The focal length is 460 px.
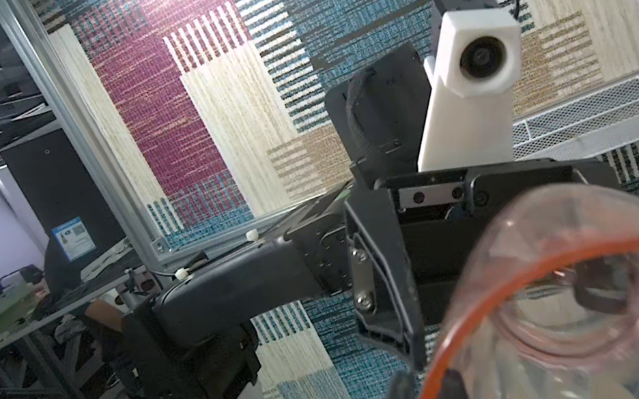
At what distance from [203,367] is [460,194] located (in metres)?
0.354

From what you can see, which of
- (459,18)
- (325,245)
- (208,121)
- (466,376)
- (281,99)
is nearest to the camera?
(466,376)

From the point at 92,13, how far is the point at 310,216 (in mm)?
612

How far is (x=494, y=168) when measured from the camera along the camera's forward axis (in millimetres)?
217

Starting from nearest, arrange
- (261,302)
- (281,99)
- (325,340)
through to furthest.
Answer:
1. (261,302)
2. (281,99)
3. (325,340)

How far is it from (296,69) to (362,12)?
0.437 ft

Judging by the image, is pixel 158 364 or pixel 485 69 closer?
pixel 485 69

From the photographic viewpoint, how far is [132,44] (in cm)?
78.6

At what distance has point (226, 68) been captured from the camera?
749 mm

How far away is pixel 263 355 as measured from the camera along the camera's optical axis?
3.144ft

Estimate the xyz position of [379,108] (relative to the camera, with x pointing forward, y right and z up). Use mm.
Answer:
(289, 39, 54)

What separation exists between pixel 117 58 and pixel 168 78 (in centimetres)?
8.9

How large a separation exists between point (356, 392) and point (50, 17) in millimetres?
794

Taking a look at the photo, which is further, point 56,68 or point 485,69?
point 56,68

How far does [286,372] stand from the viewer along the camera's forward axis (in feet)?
3.148

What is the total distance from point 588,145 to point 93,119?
2.578 ft

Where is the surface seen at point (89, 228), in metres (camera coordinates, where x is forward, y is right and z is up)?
(1.010, -0.417, -0.041)

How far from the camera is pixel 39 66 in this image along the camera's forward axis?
82.6cm

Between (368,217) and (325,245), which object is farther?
(325,245)

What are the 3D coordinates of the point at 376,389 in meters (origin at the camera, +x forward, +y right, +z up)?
(0.909, 0.116, -0.327)

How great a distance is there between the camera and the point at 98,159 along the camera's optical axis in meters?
0.860

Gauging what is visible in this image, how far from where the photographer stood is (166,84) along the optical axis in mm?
794

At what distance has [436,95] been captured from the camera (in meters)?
0.207
